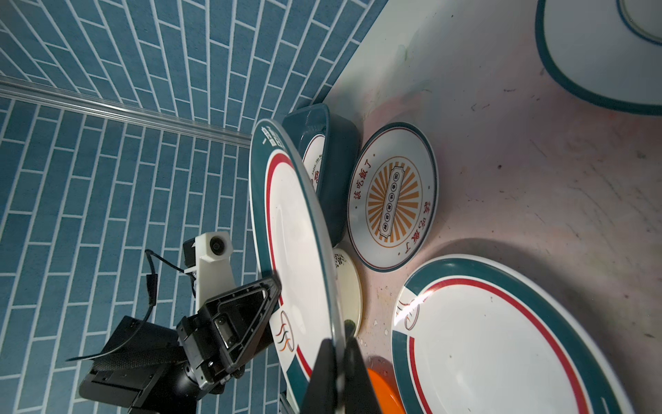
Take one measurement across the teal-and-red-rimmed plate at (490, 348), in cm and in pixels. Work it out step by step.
True size ≈ 16.9 cm
Opposite edges: (391, 334), (587, 334)
Size in pixels = 587 - 391 = 196 px
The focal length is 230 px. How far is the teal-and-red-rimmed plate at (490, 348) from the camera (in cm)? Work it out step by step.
Depth = focal length * true size / size in pixels = 230 * 16.9 / 196 = 19.8 cm
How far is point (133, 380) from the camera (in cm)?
22.6
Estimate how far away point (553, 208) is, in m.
0.165
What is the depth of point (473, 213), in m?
0.217
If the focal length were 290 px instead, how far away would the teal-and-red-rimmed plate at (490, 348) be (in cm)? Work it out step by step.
Depth = focal length * true size / size in pixels = 290 * 16.9 / 196 = 25.0 cm
